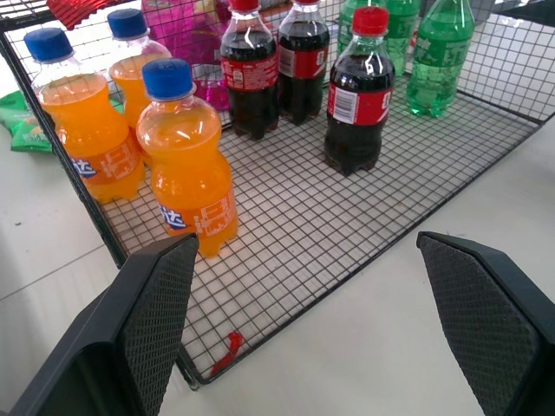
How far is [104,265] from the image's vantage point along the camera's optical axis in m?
0.298

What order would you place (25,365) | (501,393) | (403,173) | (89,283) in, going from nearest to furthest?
(501,393)
(25,365)
(89,283)
(403,173)

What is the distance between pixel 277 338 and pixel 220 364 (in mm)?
43

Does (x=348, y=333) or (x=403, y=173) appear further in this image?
(x=403, y=173)

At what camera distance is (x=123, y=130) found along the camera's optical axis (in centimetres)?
31.7

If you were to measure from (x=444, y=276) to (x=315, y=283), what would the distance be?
189 millimetres

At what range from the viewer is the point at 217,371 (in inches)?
8.95

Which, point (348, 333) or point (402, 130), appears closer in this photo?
point (348, 333)

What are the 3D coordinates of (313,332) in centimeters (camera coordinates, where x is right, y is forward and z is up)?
(2.8, 24.5, -8.7)

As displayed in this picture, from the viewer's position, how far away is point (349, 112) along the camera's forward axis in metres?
0.321

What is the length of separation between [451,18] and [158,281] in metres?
0.433

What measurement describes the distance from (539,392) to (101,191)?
0.358m

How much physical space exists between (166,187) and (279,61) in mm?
223

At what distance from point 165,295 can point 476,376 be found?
7.3 centimetres

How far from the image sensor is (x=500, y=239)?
299 millimetres

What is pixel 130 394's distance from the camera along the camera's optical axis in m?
0.064

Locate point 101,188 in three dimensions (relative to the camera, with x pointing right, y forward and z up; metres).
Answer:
(-0.172, 0.334, 0.024)

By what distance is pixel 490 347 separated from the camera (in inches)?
2.78

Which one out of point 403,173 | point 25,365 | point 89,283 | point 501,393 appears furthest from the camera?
point 403,173

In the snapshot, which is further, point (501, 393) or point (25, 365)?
point (25, 365)

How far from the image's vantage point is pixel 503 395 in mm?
67

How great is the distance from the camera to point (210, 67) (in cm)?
44.2

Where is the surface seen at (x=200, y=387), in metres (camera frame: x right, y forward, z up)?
(-0.048, 0.221, -0.114)
